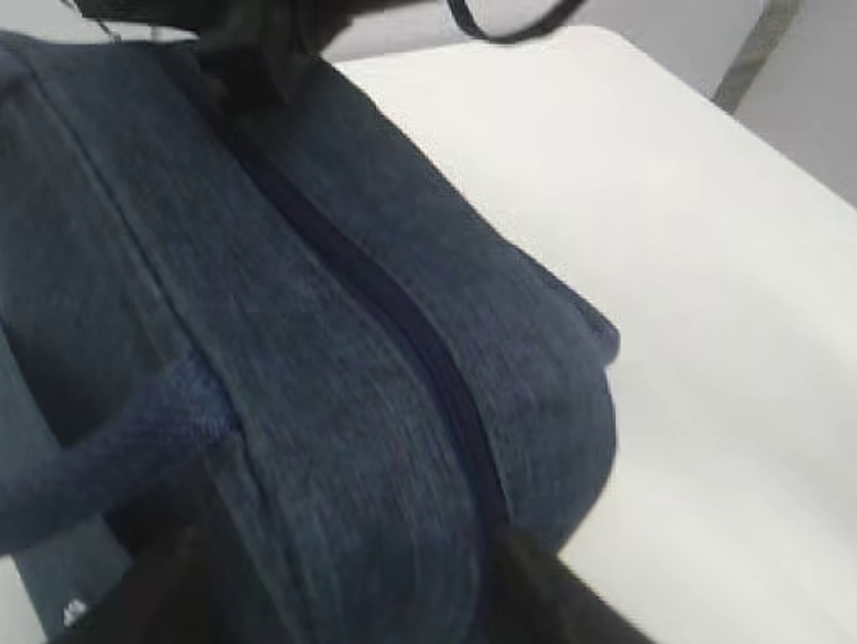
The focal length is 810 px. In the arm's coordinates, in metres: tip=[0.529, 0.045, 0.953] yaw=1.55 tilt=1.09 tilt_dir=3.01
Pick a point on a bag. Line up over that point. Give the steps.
Bag: pixel (274, 551)
Spot straight below the gripper: (319, 632)
Error right in the picture ~ -0.009 m
Error up in the picture ~ 0.011 m
Picture right, in the arm's axes = (cos(yaw), sin(yaw)) = (cos(1.55), sin(1.55)) = (0.021, 1.000)
Picture up, in the arm's axes = (-sin(yaw), cos(yaw)) = (-1.000, 0.021)
Move = error right * picture right + error up * picture up = -0.009 * (0.021, 1.000) + 0.011 * (-1.000, 0.021) = (-0.011, -0.009) m
Goal = tip + move = (0.529, 0.045) + (-0.011, -0.009) = (0.518, 0.036) m
Distance to move = sqrt((-0.011)**2 + (-0.009)**2) = 0.014 m
Lined up before moving (within 0.02 m)? 0.014 < 0.02, so yes
